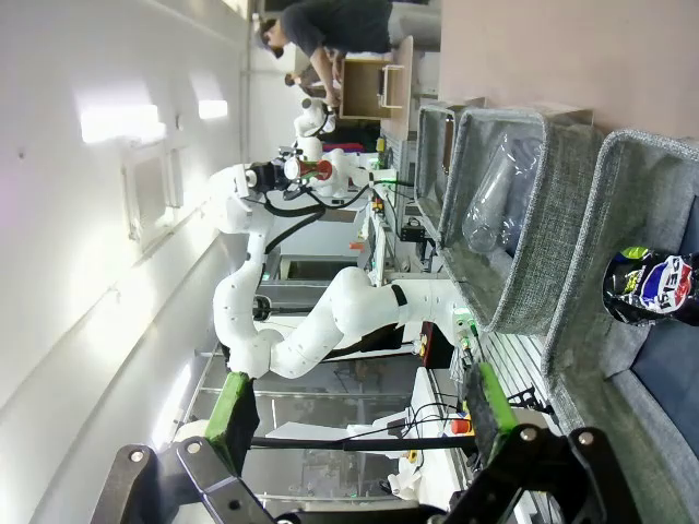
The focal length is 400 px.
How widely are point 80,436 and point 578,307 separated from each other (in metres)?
2.52

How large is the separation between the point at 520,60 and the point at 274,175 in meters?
0.62

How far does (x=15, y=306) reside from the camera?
140.5 cm

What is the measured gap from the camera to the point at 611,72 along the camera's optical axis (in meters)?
0.30

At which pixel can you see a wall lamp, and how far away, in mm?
(120, 121), 2288 mm

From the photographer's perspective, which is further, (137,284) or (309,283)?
(309,283)

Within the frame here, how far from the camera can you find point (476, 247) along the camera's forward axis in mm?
583

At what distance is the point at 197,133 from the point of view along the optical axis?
11.841ft

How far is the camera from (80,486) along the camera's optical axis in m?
1.68

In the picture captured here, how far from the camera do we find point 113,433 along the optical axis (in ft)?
7.00

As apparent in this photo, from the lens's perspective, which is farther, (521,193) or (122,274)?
(122,274)

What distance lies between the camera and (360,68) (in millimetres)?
2350

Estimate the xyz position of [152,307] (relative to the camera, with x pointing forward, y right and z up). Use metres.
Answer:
(2.852, -1.566, -0.295)

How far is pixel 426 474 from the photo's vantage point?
1.04 m

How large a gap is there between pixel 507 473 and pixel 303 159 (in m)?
0.92

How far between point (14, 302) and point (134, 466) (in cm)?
204.8

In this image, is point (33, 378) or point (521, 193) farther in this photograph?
point (33, 378)

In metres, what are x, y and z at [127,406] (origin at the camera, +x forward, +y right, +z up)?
(2.358, -1.569, -0.963)
